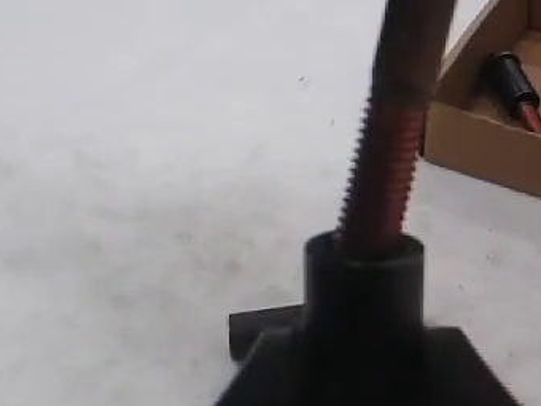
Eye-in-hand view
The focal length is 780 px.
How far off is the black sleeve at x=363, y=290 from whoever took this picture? It's 10.4 cm away.
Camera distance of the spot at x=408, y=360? Roughly 10.8 cm.
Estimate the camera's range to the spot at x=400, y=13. The camera is 9.8 cm from the spot at x=400, y=13.
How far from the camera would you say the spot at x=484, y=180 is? 37.2 cm from the camera.
